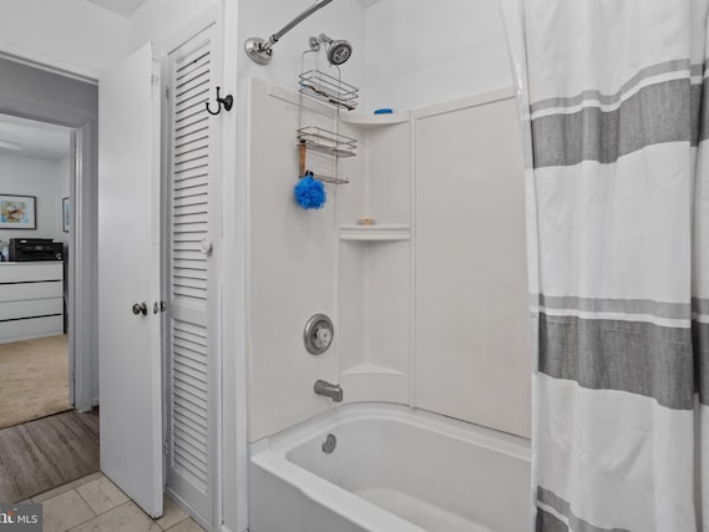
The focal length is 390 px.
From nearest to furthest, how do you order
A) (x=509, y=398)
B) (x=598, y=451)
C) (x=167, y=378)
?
(x=598, y=451) < (x=509, y=398) < (x=167, y=378)

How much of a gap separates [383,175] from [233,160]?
0.75 meters

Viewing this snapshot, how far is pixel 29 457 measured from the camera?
223 centimetres

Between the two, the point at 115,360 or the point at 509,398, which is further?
the point at 115,360

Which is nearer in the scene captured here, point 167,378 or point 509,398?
point 509,398

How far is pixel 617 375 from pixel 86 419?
3184 millimetres

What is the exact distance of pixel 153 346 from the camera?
1.69 metres

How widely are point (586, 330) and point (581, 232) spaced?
0.65 ft

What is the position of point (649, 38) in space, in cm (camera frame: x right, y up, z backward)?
(54, 42, -72)

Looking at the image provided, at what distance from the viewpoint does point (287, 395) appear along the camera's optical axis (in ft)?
5.46

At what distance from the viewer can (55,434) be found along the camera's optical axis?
251cm

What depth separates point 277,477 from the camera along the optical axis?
56.3 inches

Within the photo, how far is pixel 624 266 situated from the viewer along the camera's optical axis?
75 cm

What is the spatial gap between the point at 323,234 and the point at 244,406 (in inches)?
31.2

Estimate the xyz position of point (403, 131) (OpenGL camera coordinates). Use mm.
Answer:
(235, 650, -1906)

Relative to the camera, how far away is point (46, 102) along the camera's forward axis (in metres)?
2.60

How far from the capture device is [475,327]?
1.69 meters

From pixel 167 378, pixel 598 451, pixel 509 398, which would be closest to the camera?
pixel 598 451

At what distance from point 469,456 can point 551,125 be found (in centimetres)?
135

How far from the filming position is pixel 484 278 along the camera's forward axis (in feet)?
5.46

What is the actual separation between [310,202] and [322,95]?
53 centimetres

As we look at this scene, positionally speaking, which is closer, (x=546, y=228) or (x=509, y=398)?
(x=546, y=228)

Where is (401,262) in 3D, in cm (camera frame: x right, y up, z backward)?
(23, 2, -193)
